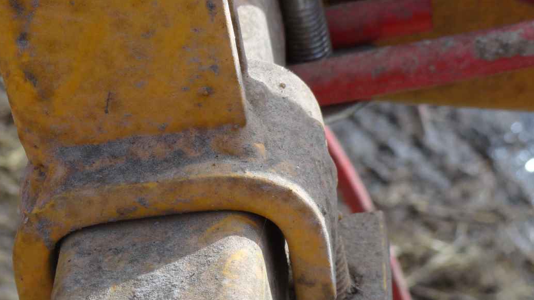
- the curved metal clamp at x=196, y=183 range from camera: 13.5 inches
